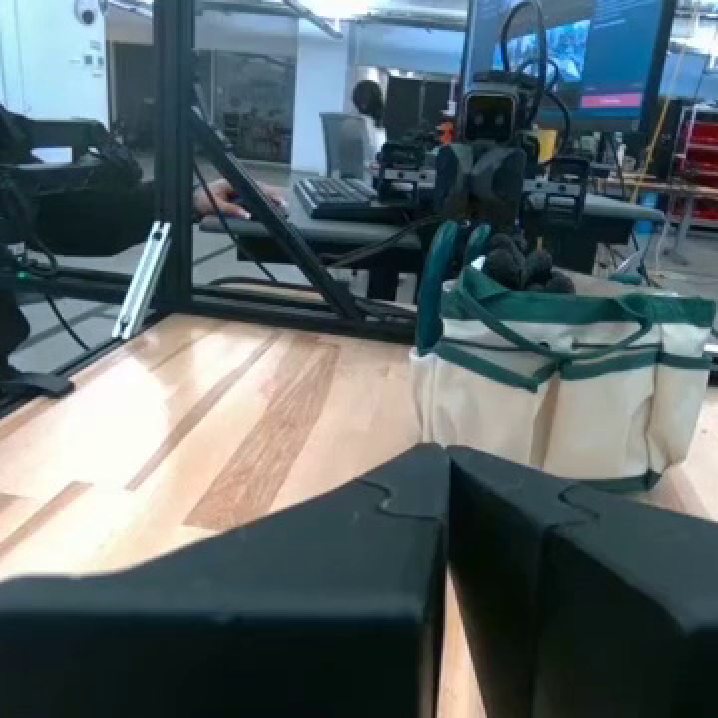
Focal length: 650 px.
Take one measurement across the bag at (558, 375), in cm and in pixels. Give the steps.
True size ≈ 21.0 cm
Edge pixels: (416, 348), (700, 403)
Size in the image = √((700 - 416)² + (403 - 348)²) = 289 px
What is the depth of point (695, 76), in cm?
487.0
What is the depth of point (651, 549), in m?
0.055
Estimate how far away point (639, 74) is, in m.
0.916
